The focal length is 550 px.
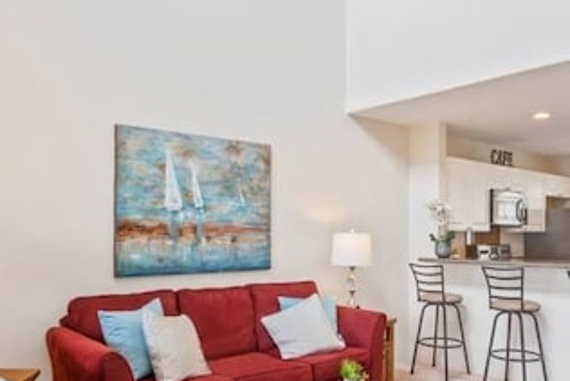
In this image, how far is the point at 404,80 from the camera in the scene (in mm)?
4305

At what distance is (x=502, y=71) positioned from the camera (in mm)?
3598

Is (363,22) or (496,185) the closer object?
(363,22)

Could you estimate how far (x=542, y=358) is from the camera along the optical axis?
13.8 feet

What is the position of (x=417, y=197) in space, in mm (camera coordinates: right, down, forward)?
(1308, 78, 5278)

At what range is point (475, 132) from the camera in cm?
557

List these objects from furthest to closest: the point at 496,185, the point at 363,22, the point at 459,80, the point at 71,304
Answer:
the point at 496,185, the point at 363,22, the point at 459,80, the point at 71,304

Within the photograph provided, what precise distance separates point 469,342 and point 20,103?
392 cm

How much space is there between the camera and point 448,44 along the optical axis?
3942mm

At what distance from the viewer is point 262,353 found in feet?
12.3

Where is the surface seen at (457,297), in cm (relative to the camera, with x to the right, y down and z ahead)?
(154, 95, 472)

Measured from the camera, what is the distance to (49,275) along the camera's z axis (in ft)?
11.1

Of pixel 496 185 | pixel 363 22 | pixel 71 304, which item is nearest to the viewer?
pixel 71 304

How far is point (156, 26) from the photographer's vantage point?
390 centimetres

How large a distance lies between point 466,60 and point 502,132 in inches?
77.5

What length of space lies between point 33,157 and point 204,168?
1104mm

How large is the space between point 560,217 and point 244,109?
13.7ft

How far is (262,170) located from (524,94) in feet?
6.74

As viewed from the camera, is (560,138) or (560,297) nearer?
(560,297)

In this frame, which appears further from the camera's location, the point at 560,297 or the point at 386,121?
the point at 386,121

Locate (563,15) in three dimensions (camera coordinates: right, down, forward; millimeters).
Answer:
(1683, -1046, 3267)

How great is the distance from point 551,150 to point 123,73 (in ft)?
17.4

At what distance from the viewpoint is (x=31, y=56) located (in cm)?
341
